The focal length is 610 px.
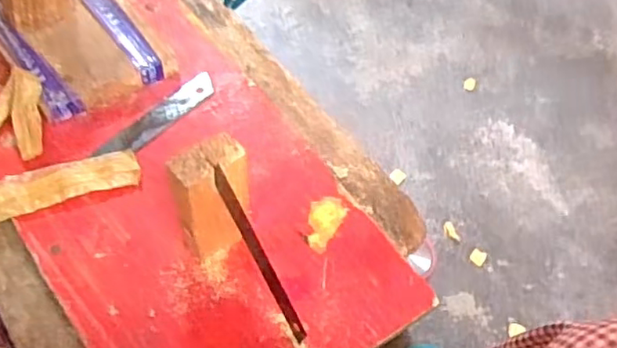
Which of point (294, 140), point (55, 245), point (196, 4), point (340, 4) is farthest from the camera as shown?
point (340, 4)

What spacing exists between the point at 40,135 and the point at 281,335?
188 millimetres

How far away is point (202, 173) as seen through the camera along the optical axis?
0.28 metres

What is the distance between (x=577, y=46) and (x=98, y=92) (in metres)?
0.99

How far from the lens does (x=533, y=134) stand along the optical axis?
99.8 cm

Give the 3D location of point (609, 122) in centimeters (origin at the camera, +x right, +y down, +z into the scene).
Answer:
(50.9, -8.4, 102.7)

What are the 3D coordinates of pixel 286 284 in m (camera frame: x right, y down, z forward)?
(-0.012, 0.061, 0.327)

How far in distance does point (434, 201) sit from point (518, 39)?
406mm

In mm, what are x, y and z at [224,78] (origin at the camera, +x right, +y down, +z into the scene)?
(-55, -62, 414)

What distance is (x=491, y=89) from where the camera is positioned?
104.7cm

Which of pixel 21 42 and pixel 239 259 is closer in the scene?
pixel 239 259

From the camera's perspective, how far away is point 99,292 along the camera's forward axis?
12.59 inches

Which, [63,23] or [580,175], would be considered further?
[580,175]

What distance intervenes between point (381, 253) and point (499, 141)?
70.3 centimetres

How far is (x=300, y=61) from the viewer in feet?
3.47

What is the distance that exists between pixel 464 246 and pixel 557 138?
27.9cm

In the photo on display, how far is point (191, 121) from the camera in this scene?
1.281 ft

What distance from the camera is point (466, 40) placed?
3.659 ft

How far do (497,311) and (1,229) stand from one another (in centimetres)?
64.9

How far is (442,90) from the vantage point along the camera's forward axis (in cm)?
104.9

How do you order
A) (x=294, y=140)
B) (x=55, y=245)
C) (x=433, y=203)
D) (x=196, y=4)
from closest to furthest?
(x=55, y=245) < (x=294, y=140) < (x=196, y=4) < (x=433, y=203)

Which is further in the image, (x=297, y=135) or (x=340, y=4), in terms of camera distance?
(x=340, y=4)

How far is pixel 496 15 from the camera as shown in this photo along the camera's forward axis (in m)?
1.16
